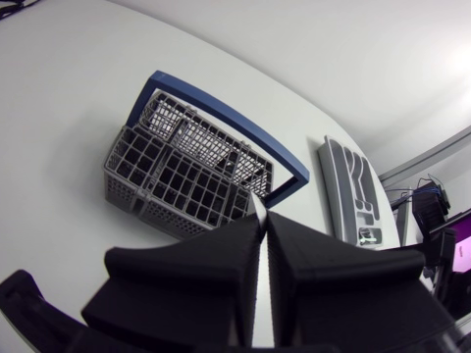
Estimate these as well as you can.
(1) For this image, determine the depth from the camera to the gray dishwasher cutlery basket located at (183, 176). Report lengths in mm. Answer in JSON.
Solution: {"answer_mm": 258}
